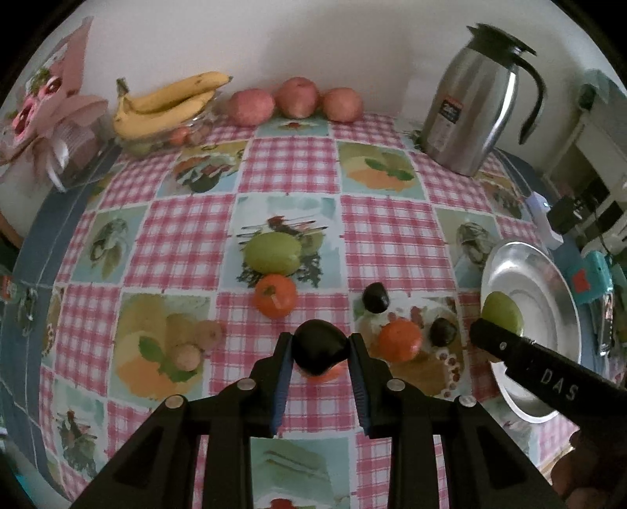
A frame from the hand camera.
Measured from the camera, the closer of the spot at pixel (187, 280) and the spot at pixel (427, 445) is the spot at pixel (427, 445).
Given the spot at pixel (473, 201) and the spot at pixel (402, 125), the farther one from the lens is the spot at pixel (402, 125).
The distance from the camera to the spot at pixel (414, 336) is 17.9 centimetres.
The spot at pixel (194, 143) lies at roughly 30.6 centimetres from the camera.
